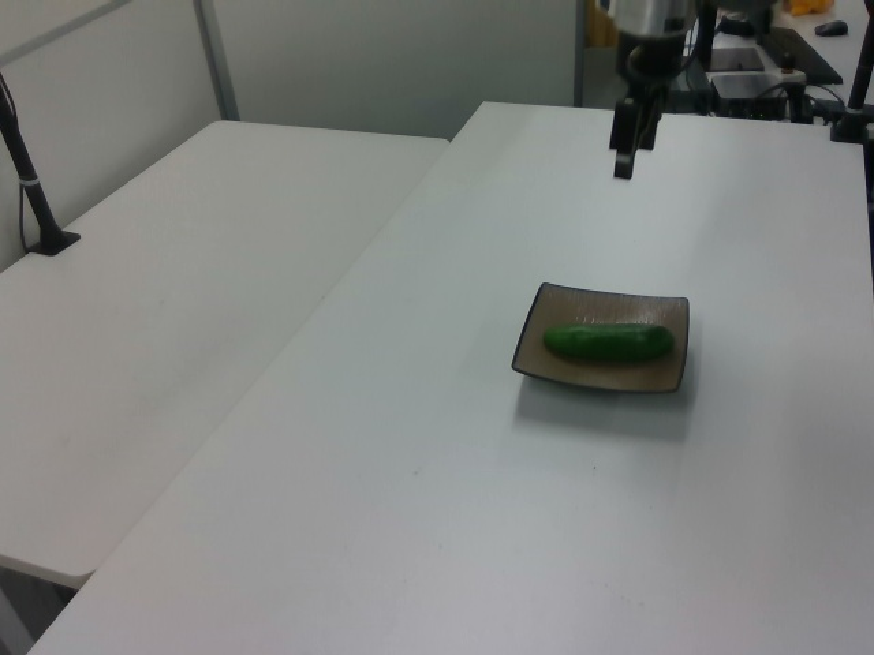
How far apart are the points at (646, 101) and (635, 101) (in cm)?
2.5
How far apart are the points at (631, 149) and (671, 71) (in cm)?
9.5
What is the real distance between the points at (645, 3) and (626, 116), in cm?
12.1
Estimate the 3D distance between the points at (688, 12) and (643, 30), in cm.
5.1
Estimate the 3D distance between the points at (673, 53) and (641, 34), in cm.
4.3
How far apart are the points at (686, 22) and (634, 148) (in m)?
0.146
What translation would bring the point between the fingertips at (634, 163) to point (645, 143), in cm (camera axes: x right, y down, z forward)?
2.0, -3.0, 2.7
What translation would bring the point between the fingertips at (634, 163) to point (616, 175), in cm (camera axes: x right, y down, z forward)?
-3.1, 2.3, -3.9
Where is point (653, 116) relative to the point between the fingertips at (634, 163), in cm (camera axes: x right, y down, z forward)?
2.5, -5.9, 0.3
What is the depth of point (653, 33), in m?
0.907
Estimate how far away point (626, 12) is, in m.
0.914
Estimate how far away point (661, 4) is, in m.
0.887
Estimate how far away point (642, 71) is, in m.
0.941
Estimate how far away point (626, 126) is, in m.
0.949
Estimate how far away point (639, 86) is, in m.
0.951
